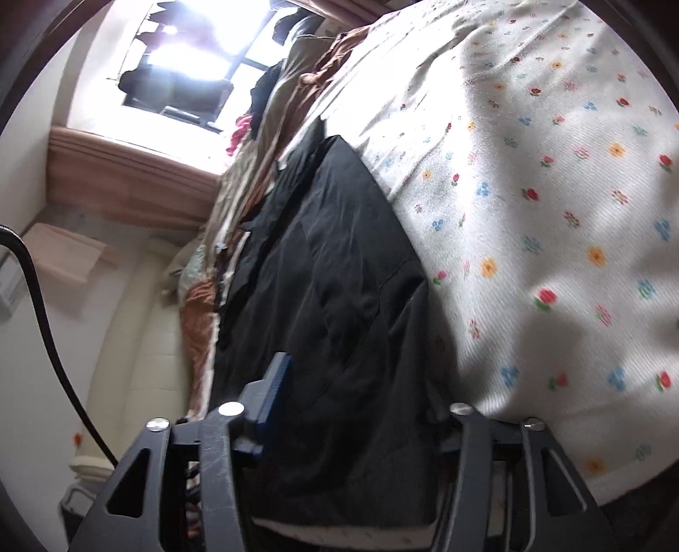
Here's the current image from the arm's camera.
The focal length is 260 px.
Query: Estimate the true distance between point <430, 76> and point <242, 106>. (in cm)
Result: Roughly 229.8 centimetres.
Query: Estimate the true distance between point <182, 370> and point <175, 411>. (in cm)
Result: Roughly 25.6 centimetres.
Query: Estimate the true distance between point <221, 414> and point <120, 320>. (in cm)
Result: Roughly 177.9 centimetres.
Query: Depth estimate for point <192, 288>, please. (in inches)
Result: Roughly 47.1 inches.
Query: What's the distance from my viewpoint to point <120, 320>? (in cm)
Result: Roughly 120.2 centimetres.
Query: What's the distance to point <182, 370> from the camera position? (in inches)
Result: Roughly 49.0 inches.
